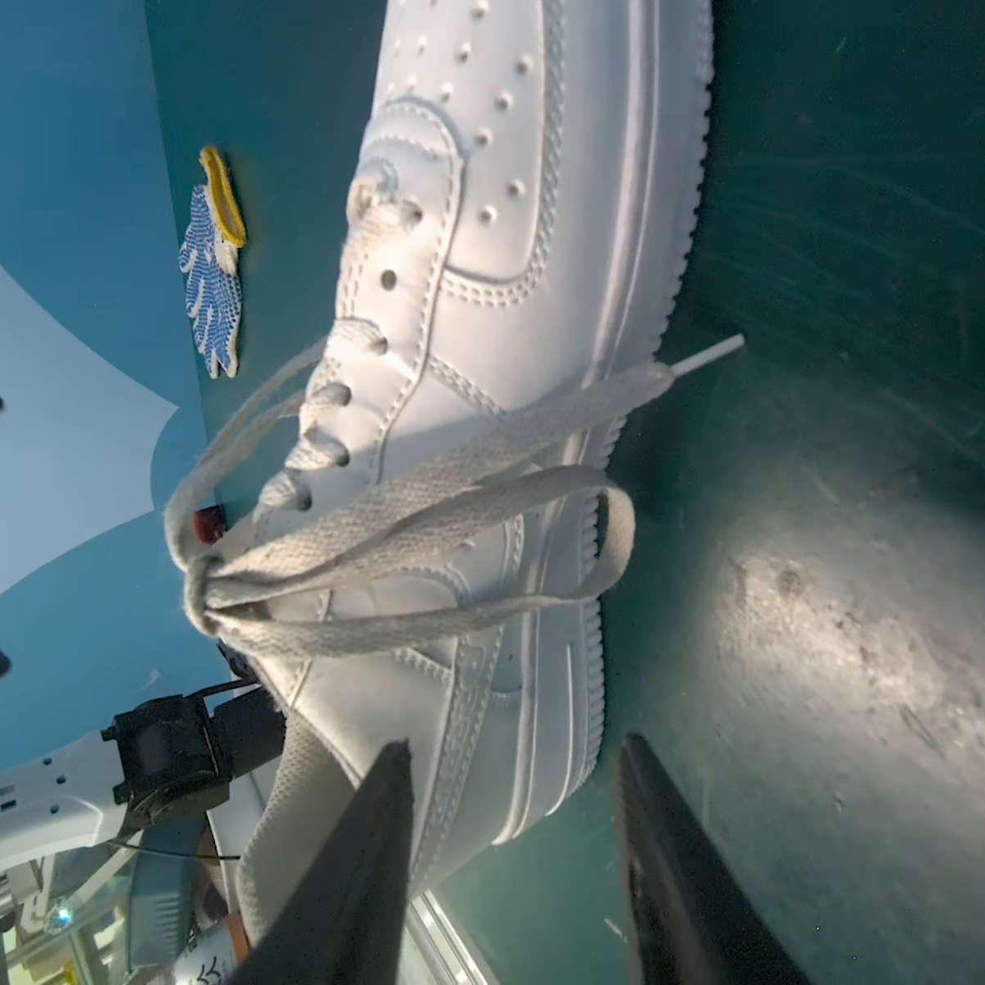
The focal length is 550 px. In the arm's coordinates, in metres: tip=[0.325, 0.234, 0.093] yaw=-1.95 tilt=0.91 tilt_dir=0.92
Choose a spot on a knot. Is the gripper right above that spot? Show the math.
Knot: pixel (200, 588)
Spot straight below the gripper: (741, 608)
Offset right in the image: about -0.066 m
Offset up in the image: about 0.016 m
Image right, in the arm's axes = (cos(yaw), sin(yaw)) = (cos(-1.95), sin(-1.95)) = (-0.370, -0.929)
Image up, in the arm's axes = (-sin(yaw), cos(yaw)) = (0.929, -0.370)
Move = offset right * image right + offset up * image up = -0.066 * (-0.370, -0.929) + 0.016 * (0.929, -0.370) = (0.039, 0.055) m
Target = tip + move = (0.325, 0.234) + (0.039, 0.055) = (0.364, 0.289) m
Length of the move = sqrt(0.039^2 + 0.055^2) = 0.067 m
Lined up (within 0.02 m)? 0.067 >= 0.02, so no
